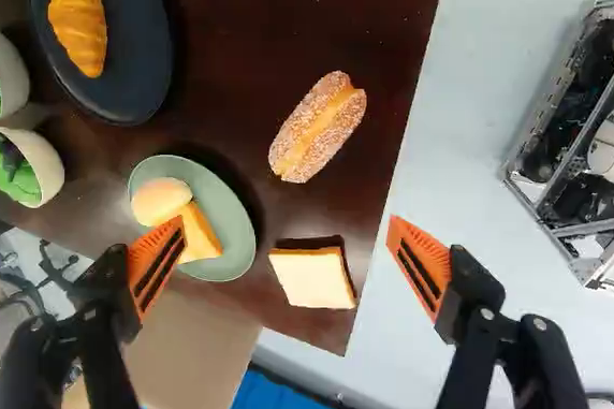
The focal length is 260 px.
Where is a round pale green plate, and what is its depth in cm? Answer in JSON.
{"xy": [240, 231], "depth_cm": 40.7}
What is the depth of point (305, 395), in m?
1.960
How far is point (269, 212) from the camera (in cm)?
38.2
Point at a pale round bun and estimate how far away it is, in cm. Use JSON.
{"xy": [160, 200], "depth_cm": 37.4}
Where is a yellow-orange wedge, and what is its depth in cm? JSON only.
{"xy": [201, 235], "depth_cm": 42.2}
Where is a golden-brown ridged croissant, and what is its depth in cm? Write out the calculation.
Pixel: (78, 16)
Endpoints: (50, 24), (103, 9)
Size in pixels = √((103 - 50)² + (24 - 9)²) = 55 px
Actual size ≈ 6.5 cm
Depth = focal length · actual size / size in pixels = 260 · 6.5 / 55 = 30.7 cm
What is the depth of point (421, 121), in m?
0.871
